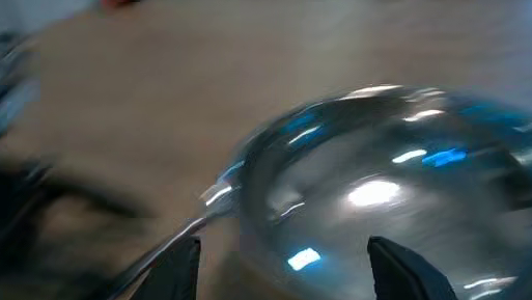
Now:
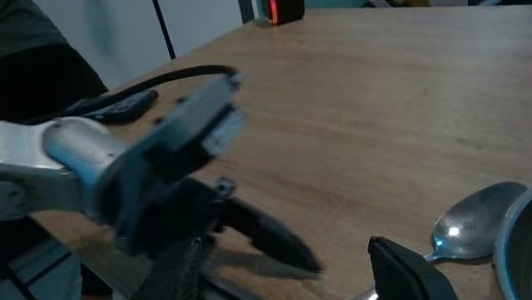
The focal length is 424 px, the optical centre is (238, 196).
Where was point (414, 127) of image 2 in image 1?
[226, 94]
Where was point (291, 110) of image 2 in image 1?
[125, 86]
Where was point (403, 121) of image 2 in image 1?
[219, 90]
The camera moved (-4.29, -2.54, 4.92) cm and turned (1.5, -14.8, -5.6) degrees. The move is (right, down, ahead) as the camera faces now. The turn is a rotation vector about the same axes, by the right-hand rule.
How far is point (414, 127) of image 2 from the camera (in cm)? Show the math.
In image 1: (226, 94)
Lens distortion: small
Corrected for the turn = (226, 94) rotated by (-1.5, 14.8, 5.6) degrees = (347, 108)
Shift in x = 347 - 414 = -67 px
Pixels from centre = 347 - 238 = 109 px
Depth = (focal length × move right - pixels from centre × move ahead) / shift = (424 × (-4.29) - 109 × 4.92) / (-67) = (-1818.96 - 536.28) / (-67) = -2355.24 / (-67) = 35.2 cm
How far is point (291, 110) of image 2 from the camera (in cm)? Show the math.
In image 1: (125, 86)
Lens distortion: small
Corrected for the turn = (125, 86) rotated by (-1.5, 14.8, 5.6) degrees = (247, 96)
Shift in x = 247 - 291 = -44 px
Pixels from centre = 247 - 238 = 9 px
Depth = (focal length × move right - pixels from centre × move ahead) / shift = (424 × (-4.29) - 9 × 4.92) / (-44) = (-1818.96 - 44.28) / (-44) = -1863.24 / (-44) = 42.3 cm
